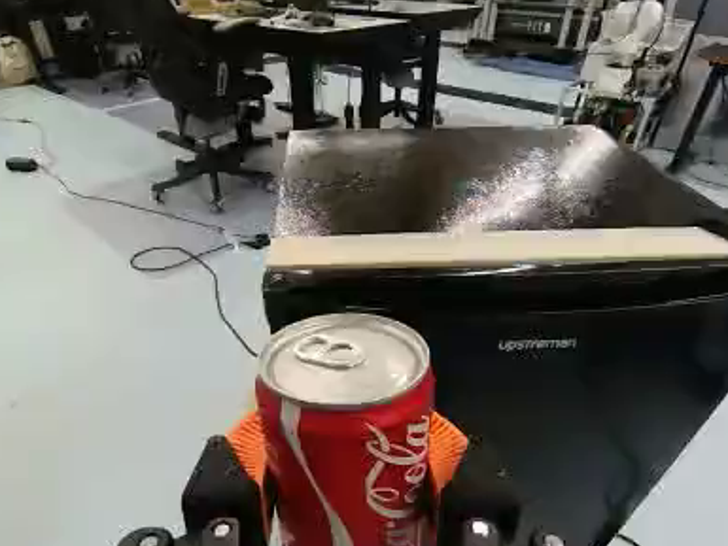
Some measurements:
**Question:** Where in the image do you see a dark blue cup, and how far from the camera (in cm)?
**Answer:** Not visible

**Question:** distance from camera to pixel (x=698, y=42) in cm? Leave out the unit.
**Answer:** 300.8

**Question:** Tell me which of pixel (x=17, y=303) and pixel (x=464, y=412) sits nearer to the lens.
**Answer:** pixel (x=464, y=412)

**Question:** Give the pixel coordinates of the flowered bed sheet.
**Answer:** No flowered bed sheet in this image

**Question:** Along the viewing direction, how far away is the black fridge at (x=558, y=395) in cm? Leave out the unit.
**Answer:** 44.7

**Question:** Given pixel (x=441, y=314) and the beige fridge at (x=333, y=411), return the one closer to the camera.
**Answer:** Not visible

